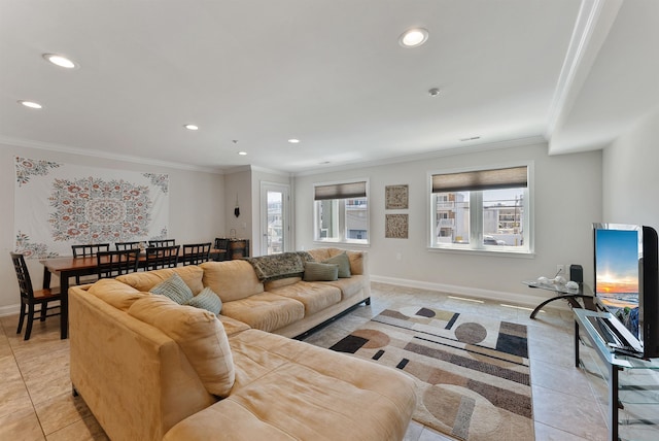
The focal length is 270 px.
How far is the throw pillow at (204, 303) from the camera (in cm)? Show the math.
Edges: (188, 300), (221, 311)
True size: about 29.6 cm
Size in the image = sqrt((221 - 188)^2 + (311 - 300)^2) = 35 px
Depth = focal length * true size / size in the image = 270 * 29.6 / 35 = 228.3 cm
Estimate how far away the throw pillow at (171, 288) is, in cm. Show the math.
Edges: (166, 279), (187, 304)
True size: about 27.0 cm
Size in the image = sqrt((187 - 166)^2 + (304 - 279)^2) = 33 px
Depth = focal length * true size / size in the image = 270 * 27.0 / 33 = 220.9 cm
